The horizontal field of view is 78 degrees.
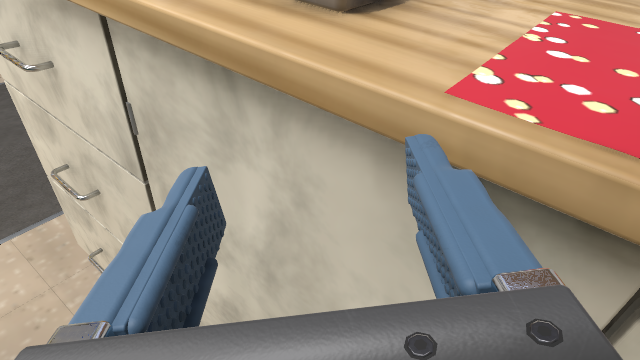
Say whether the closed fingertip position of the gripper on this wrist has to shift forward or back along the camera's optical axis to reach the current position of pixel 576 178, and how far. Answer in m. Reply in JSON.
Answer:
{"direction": "forward", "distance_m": 0.022}

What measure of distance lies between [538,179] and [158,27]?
0.305m

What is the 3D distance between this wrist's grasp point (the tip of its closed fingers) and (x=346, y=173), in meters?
0.150

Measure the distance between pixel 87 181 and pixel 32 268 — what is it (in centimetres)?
63.3

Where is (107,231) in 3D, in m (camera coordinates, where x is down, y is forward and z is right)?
(0.109, 0.834, -0.450)

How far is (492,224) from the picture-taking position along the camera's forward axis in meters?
0.093

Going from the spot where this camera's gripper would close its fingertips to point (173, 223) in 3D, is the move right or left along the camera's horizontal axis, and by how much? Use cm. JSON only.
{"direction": "left", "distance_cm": 4.0}

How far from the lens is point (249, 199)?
0.410 meters

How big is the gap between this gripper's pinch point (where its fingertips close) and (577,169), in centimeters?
11.9

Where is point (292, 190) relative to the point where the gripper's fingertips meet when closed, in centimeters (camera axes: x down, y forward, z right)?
(0.8, 20.1, -2.1)

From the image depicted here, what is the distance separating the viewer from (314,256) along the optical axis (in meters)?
0.381

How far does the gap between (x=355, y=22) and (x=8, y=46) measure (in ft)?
2.041

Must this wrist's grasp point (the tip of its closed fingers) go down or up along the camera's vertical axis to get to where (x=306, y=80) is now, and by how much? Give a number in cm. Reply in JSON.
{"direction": "up", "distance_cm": 6.4}

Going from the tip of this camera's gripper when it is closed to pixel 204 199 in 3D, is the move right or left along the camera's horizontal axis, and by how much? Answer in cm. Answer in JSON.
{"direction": "left", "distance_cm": 3.7}

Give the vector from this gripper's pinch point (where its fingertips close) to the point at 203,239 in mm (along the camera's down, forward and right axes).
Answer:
(19, -18, -36)

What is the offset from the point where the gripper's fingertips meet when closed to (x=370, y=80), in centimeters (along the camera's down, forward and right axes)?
(-5.8, 7.2, 3.3)

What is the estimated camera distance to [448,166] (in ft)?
0.398

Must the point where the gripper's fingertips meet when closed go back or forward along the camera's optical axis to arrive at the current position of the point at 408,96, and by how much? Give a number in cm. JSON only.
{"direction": "forward", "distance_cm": 5.9}

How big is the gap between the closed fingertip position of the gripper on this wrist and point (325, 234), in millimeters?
206

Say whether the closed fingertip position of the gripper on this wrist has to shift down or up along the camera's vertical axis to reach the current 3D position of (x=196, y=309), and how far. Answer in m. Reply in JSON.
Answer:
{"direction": "down", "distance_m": 0.037}
